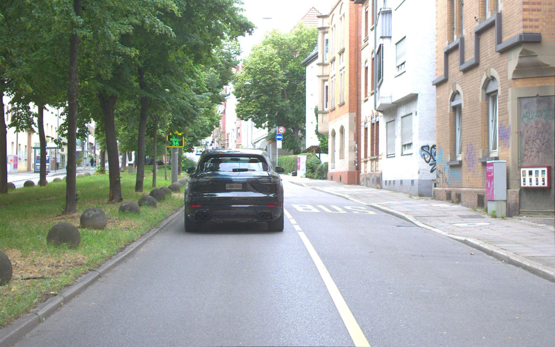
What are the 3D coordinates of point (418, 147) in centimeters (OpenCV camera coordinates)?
(562, -90, 3905)

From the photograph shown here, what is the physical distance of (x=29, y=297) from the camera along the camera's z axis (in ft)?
31.1

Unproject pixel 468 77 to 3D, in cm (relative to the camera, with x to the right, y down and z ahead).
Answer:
(584, -279, 3004)

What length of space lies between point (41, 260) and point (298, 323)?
4780mm

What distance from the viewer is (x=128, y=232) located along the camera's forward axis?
17651 mm

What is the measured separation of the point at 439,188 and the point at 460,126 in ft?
18.5

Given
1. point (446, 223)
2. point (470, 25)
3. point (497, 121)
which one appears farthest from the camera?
point (470, 25)

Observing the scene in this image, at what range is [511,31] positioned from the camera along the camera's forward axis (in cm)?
2501

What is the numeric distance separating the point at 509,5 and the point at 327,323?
61.3 ft

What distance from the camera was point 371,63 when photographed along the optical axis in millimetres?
53297

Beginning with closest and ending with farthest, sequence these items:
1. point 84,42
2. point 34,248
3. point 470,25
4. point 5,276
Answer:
1. point 5,276
2. point 34,248
3. point 84,42
4. point 470,25

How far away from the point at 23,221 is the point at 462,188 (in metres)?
15.9

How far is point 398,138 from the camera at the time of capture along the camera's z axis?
43.2m

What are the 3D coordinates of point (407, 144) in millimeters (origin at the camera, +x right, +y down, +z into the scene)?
(5425, -1062, 40899)

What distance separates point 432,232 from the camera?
21.3 metres

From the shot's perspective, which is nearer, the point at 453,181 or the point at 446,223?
the point at 446,223

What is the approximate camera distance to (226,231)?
65.3ft

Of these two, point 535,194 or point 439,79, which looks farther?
point 439,79

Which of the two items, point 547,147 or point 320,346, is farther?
point 547,147

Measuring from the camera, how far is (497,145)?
27.1 m

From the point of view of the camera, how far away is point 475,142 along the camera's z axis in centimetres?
2911

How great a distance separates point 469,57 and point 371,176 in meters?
23.4

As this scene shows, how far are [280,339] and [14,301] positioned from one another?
2.64 meters
